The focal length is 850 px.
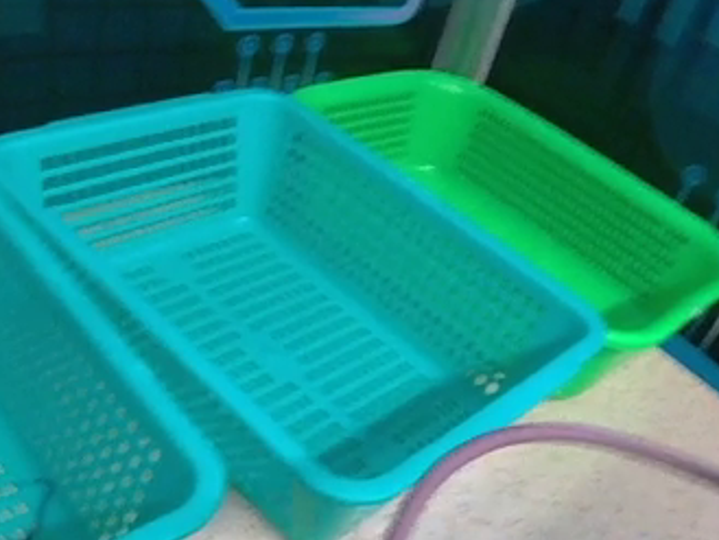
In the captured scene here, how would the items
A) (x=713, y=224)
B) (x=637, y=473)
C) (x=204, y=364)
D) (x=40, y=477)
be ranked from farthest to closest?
(x=713, y=224)
(x=637, y=473)
(x=40, y=477)
(x=204, y=364)

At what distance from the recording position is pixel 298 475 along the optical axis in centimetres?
38.9

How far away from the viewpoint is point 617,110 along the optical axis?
0.802 metres

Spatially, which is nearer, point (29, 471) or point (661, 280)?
point (29, 471)

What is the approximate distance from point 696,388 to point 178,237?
1.476ft

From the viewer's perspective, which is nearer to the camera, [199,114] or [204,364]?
[204,364]

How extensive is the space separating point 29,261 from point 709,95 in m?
0.570

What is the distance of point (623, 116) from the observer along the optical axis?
0.799 meters

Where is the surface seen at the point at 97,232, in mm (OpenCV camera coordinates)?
(-190, -26, 625)

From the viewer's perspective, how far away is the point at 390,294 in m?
0.652

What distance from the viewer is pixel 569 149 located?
81.3cm

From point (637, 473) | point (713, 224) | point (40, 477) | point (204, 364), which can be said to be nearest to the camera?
point (204, 364)

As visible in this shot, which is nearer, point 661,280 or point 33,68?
point 33,68

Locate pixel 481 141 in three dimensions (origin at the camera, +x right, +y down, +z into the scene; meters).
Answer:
(0.124, -0.128, 0.872)

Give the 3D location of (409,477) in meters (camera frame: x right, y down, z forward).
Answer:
(0.024, 0.100, 0.403)

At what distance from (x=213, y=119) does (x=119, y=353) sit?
0.293 meters

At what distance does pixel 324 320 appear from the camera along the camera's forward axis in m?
0.646

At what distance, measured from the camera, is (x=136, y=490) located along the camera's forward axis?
16.00 inches

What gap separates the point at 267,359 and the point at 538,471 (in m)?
0.205

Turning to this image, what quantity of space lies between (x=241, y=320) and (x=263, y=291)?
4.2cm

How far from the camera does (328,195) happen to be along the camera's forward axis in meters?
0.675

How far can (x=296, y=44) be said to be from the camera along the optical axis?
2.514 feet

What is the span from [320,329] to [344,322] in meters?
0.022
